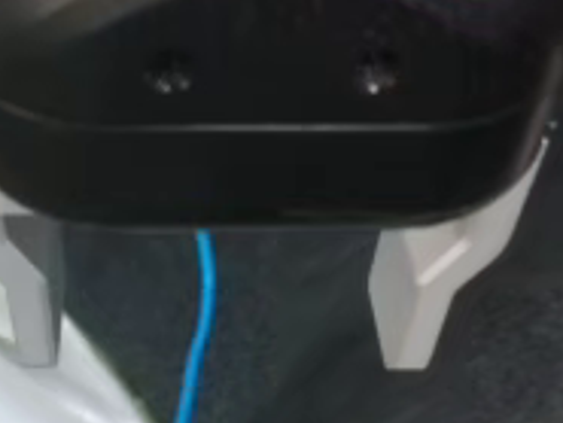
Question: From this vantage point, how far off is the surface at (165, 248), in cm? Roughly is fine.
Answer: 96cm

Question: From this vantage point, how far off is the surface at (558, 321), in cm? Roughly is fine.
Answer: 72cm

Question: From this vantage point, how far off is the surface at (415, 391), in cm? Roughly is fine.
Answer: 74cm

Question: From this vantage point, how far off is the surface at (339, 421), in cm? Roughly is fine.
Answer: 75cm

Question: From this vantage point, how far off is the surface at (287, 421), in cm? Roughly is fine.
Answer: 77cm

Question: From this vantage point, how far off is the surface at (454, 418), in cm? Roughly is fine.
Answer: 72cm

